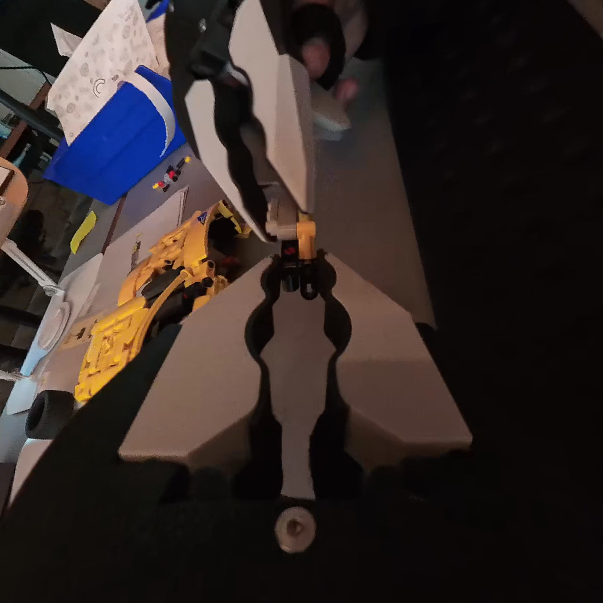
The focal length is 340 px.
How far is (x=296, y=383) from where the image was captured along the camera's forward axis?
209 mm

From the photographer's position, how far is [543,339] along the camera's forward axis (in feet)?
0.394

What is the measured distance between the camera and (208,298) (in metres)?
0.234

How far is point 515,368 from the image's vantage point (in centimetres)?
12.3

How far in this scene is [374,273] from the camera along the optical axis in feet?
0.666

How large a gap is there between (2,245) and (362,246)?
44.7cm

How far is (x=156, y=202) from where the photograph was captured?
0.482 metres

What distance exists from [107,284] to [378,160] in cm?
39.5

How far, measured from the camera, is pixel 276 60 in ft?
0.462

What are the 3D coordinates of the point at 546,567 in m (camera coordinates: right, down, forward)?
(0.035, 0.038, 0.050)

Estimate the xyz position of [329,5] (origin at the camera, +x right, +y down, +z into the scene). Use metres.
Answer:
(0.015, -0.165, 0.186)

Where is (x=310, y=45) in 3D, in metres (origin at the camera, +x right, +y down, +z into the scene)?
(0.004, -0.126, 0.165)

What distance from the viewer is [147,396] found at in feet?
0.247

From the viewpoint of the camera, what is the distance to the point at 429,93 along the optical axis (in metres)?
0.202

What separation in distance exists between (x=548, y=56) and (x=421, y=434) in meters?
0.188
